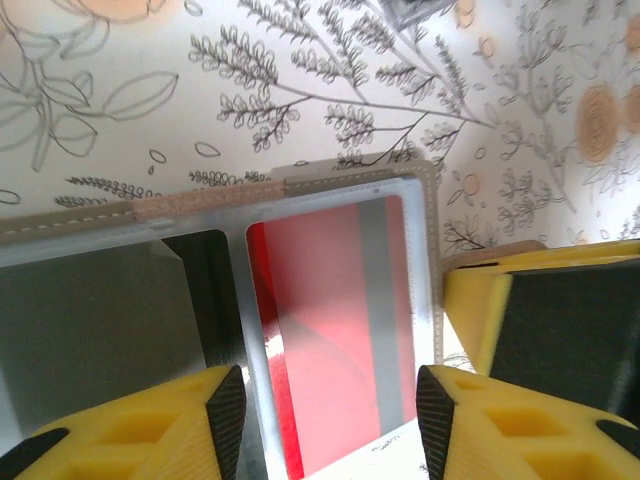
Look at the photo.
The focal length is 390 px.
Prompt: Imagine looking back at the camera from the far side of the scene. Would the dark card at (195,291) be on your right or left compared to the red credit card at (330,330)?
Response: right

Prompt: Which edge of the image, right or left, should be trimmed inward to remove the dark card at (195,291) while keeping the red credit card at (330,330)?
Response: left

